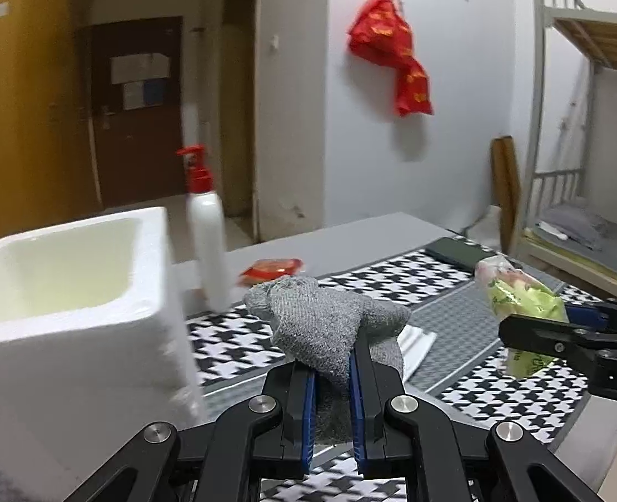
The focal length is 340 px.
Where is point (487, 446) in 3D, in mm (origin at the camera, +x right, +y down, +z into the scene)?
(41, 46, 62)

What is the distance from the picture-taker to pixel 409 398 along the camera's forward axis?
0.255 ft

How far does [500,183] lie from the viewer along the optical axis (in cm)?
210.0

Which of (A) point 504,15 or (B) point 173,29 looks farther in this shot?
(B) point 173,29

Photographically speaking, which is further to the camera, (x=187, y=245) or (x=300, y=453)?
(x=187, y=245)

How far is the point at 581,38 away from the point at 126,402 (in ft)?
6.622

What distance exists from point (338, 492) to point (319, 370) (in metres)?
0.176

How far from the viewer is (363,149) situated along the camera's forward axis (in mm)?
1537

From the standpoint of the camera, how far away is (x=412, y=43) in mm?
1312

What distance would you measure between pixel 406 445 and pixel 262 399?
0.037 meters

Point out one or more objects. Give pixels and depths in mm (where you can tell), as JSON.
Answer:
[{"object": "open white foam box", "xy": [51, 307]}, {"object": "grey knitted sock", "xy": [323, 321], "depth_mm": 99}]

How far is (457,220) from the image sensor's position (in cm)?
210.9

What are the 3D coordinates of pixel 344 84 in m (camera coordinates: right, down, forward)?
(0.147, -0.722, 1.356)

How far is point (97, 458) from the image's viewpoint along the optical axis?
151 mm

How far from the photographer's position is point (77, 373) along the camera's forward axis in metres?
0.129

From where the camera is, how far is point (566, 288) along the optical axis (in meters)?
0.432

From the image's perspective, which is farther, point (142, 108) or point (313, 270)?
point (142, 108)

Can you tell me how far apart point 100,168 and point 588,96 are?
14.367 feet
